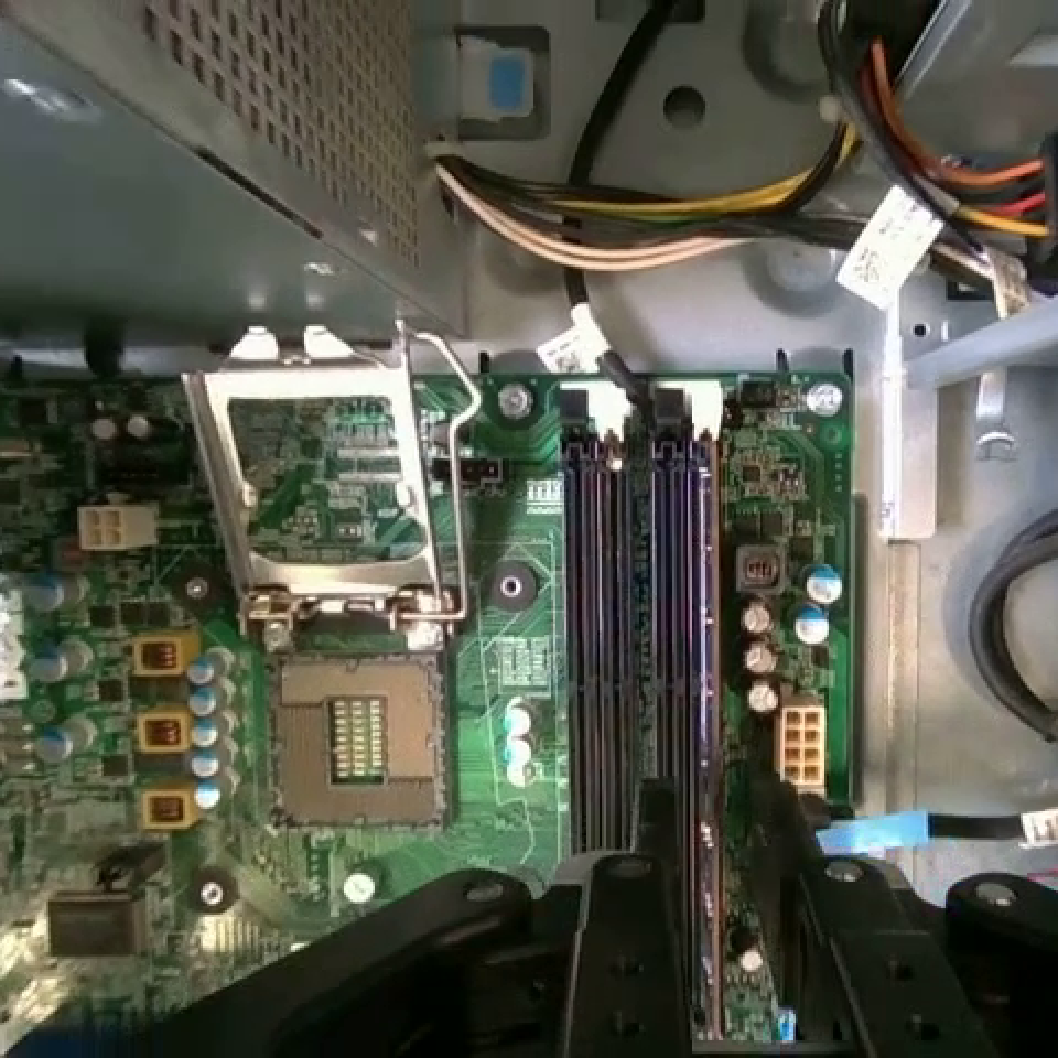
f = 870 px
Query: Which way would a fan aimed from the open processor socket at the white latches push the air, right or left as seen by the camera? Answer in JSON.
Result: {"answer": "right"}
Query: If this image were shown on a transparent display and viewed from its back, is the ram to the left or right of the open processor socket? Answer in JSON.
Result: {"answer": "left"}
